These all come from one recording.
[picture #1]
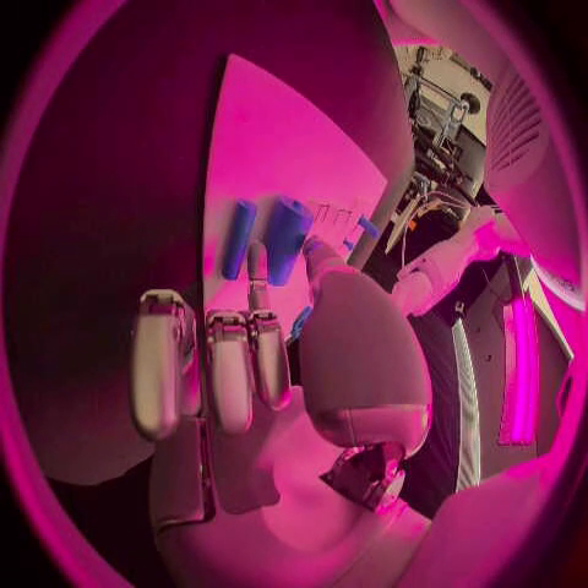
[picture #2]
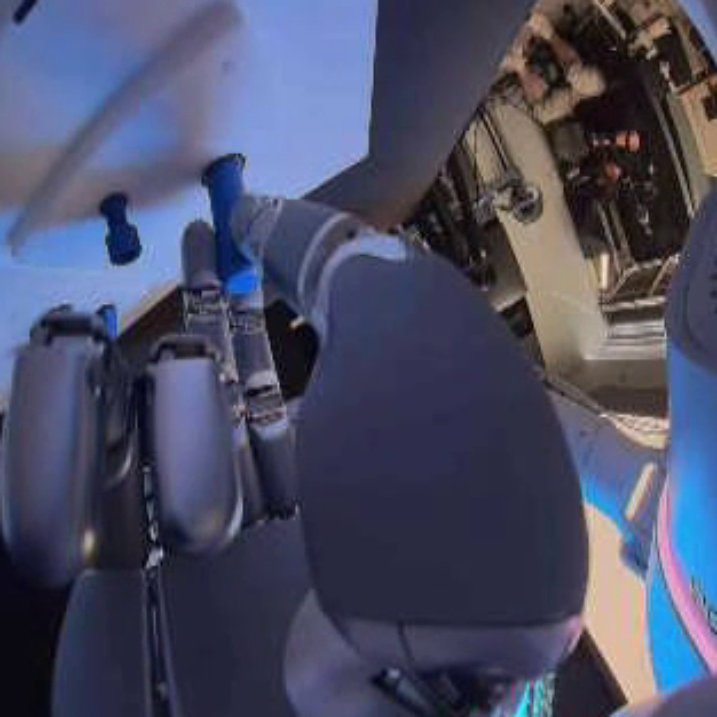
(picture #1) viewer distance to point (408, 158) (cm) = 36
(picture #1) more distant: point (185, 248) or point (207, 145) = point (185, 248)
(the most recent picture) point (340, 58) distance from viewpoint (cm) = 11
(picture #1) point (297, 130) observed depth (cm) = 10
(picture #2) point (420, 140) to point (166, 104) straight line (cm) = 24
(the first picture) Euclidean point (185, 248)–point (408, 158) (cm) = 59
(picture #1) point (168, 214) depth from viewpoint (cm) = 8
